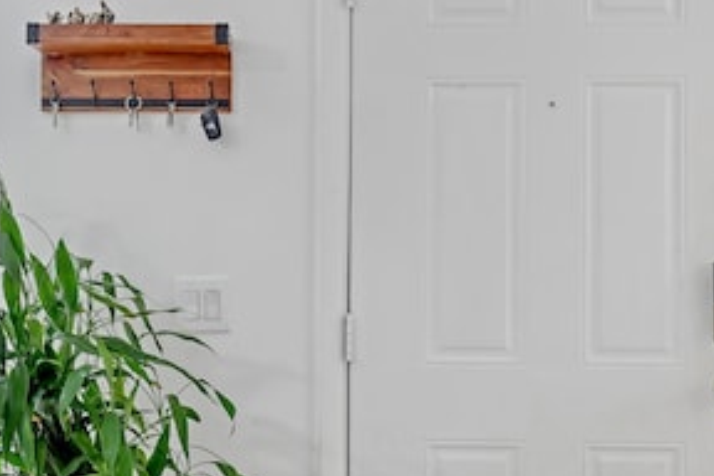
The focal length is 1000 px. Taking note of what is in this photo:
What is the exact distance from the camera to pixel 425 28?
2.30 metres

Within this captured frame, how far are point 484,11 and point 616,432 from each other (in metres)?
0.99

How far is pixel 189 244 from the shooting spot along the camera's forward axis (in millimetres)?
2269

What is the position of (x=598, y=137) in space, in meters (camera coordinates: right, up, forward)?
(0.54, 0.22, 2.31)

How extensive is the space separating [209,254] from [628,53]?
3.43 feet

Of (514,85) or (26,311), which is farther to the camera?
(514,85)

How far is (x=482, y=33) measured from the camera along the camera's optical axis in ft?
7.57

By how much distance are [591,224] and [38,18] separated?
1351mm

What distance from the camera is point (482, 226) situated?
229 cm

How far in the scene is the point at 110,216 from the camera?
227 centimetres

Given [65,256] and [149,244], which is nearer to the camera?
[65,256]

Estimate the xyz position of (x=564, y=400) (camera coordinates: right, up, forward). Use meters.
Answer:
(0.46, -0.37, 2.28)

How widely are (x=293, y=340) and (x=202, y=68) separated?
2.14 ft

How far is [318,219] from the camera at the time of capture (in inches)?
89.5

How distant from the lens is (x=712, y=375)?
230cm

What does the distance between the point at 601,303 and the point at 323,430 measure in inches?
27.0

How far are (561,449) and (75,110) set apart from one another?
4.43 feet

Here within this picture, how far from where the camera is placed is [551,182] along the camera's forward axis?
2.30 metres

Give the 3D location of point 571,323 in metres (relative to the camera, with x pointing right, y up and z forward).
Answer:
(0.48, -0.19, 2.29)

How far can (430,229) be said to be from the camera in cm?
229

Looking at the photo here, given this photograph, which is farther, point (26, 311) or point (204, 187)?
point (204, 187)
